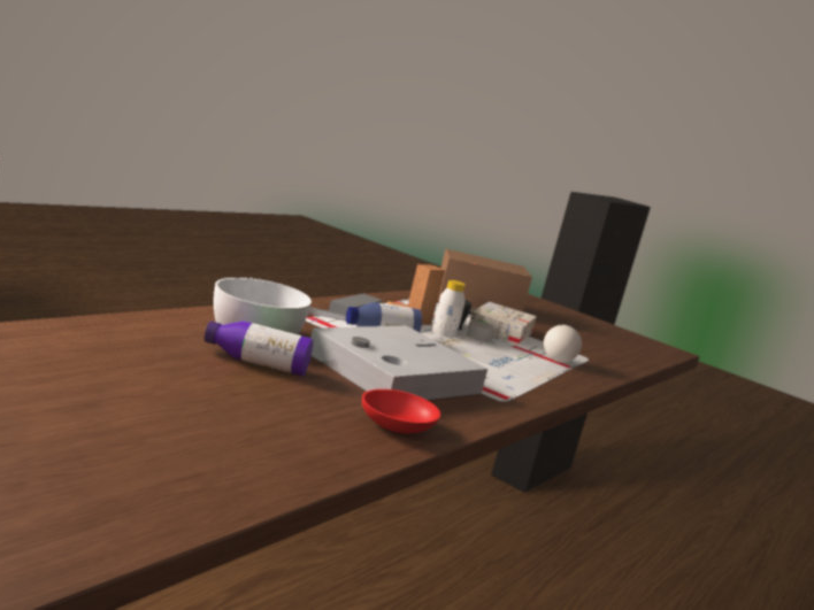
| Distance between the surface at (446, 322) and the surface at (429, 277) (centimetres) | 8.7 |
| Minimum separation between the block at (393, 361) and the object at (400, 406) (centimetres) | 1.4 |
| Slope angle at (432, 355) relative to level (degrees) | 0 |
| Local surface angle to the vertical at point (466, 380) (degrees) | 0 |
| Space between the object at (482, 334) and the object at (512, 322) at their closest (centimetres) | 1.0 |
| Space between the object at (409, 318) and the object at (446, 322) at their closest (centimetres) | 6.9 |
